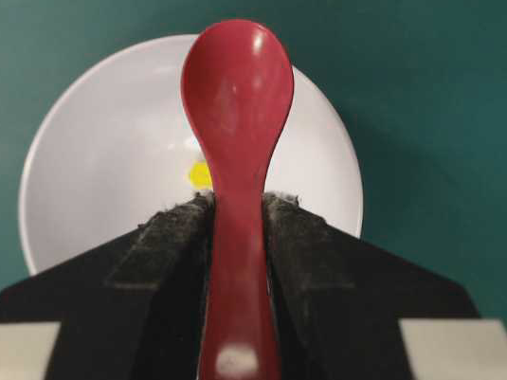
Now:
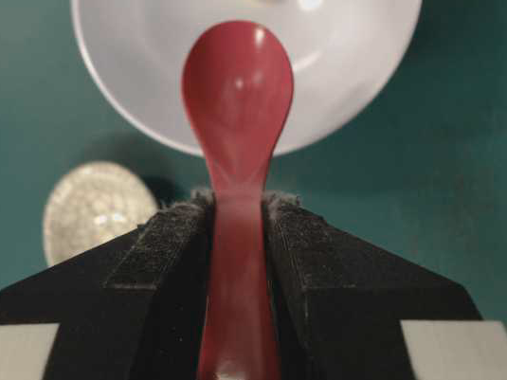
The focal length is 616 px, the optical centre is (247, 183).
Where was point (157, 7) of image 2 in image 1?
[107, 197]
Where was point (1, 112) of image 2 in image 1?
out of view
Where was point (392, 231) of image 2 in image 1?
out of view
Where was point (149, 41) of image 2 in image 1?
[95, 233]
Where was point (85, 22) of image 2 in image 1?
[32, 224]
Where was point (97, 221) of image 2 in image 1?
out of view
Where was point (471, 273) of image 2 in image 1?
out of view
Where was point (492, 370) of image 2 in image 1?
on the gripper
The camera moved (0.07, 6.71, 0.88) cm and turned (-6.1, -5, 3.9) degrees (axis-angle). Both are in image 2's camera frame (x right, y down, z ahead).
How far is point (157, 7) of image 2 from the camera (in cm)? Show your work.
Match in image 1: (107, 197)
Lens distortion: small
Corrected for the turn = (107, 197) rotated by (6.1, 5, -3.9) degrees = (161, 139)
Disparity in y = 139 - 7 = 132 px
Pixels from centre = 139 - 183 = -44 px
Depth = (focal length · move down - pixels from centre · move ahead) / disparity = (616 · 6.71 - (-44) · 0.88) / 132 = (4133.36 - (-38.72)) / 132 = 4172.08 / 132 = 31.6 cm
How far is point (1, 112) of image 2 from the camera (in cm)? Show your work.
Match in image 1: out of view, so can't triangulate
Depth ≈ 35.8 cm
